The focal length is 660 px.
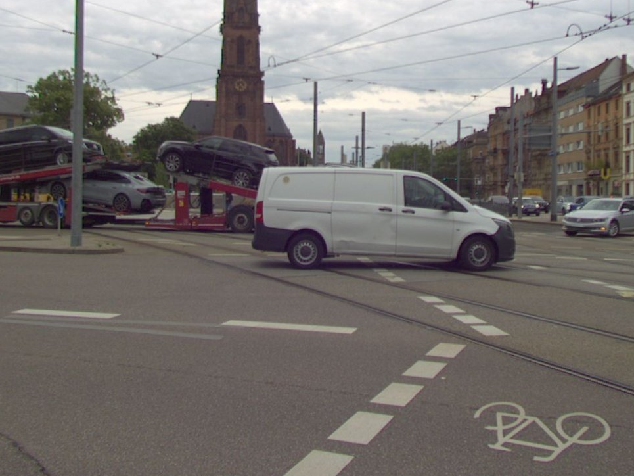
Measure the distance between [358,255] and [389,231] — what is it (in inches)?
27.9

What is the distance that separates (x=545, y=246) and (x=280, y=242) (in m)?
9.98

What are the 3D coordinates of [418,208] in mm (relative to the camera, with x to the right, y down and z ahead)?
(1849, -534, 11964)

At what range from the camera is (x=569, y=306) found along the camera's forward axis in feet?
27.5

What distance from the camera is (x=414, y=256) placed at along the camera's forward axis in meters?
12.1

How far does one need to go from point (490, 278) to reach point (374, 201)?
244 cm

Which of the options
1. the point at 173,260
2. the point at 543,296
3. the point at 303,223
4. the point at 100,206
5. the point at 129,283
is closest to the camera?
the point at 543,296

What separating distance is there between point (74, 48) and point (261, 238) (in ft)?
22.7

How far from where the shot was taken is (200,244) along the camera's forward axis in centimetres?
1854

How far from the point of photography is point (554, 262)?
1391 centimetres

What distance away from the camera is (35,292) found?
377 inches

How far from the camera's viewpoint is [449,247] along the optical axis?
474 inches

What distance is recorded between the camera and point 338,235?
11.9 meters

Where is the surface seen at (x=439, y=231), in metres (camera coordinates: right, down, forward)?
(2.24, -0.13, 11.97)

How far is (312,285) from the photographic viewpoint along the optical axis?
32.7 ft

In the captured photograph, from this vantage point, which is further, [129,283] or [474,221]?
[474,221]

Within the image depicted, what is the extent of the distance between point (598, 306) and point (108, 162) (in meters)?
19.7

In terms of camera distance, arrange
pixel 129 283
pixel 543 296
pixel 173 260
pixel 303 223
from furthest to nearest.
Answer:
pixel 173 260 > pixel 303 223 > pixel 129 283 > pixel 543 296

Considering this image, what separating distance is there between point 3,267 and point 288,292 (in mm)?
6696

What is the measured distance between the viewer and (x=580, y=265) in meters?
13.4

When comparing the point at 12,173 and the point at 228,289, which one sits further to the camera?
the point at 12,173

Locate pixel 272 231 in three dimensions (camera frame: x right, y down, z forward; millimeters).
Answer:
(-817, -127, 12203)
